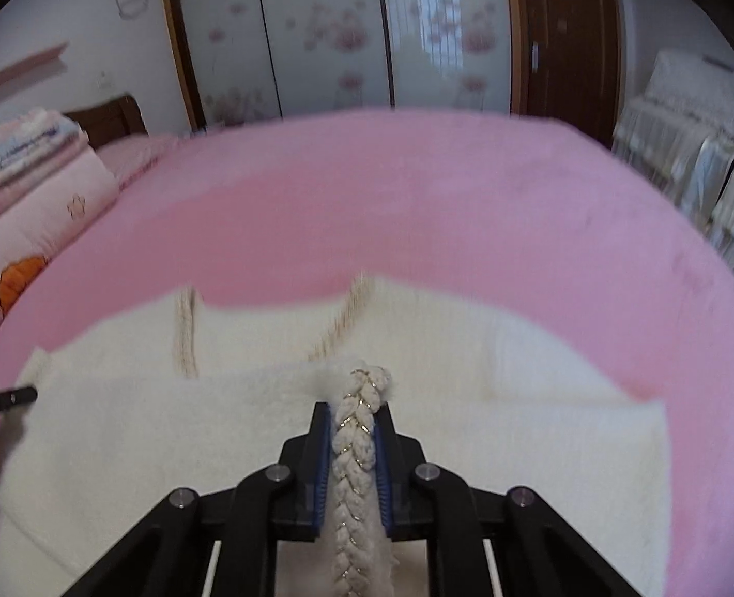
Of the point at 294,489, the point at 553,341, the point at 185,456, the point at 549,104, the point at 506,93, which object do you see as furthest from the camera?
the point at 549,104

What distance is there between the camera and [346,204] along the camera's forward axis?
0.42 m

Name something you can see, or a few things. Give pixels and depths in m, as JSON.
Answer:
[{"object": "gold-flecked braid", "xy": [357, 437], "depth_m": 0.106}, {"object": "bed", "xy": [427, 205], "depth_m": 0.403}]

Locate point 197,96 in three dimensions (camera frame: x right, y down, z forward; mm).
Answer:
(-1142, -1450, 1650)

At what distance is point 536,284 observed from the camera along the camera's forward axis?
0.27 metres

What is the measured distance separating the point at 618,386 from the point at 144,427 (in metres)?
0.35

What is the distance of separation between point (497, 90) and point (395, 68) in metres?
0.59

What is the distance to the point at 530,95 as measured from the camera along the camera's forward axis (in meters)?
1.82

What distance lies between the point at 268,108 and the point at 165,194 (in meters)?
1.48

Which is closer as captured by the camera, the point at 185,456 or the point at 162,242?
the point at 185,456

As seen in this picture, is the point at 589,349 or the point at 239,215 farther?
the point at 239,215

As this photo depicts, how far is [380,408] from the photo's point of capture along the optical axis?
0.12m

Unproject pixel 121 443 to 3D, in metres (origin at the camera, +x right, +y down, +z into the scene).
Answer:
(-0.177, 0.101, 0.159)

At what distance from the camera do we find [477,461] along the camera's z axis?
0.15m

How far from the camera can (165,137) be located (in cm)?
107.2

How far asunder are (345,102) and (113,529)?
2.02 metres

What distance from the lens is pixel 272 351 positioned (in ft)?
0.73

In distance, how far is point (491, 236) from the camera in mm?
337
